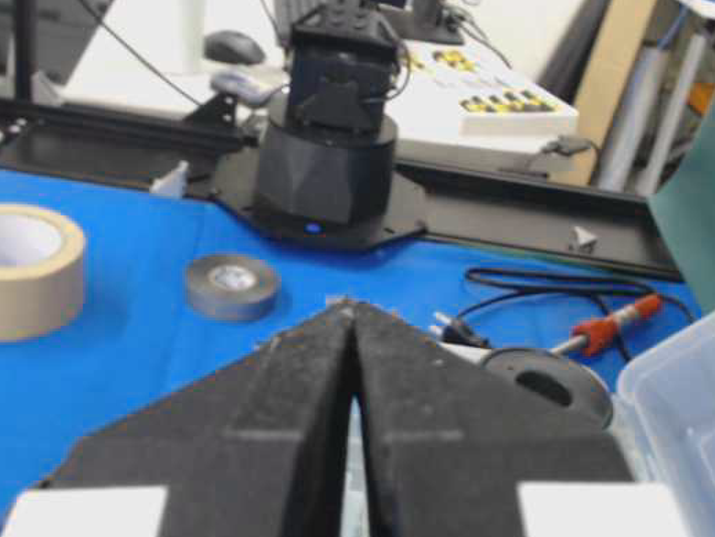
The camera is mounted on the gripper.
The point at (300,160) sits 0.749 m from the camera.
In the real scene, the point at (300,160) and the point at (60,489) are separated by 0.678 m, point to point.
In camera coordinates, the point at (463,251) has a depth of 0.803 m.
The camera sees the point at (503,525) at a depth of 0.077 m.
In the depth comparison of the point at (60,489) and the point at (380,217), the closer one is the point at (60,489).
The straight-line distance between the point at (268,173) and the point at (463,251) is 0.186 m.
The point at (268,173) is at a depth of 0.784 m.
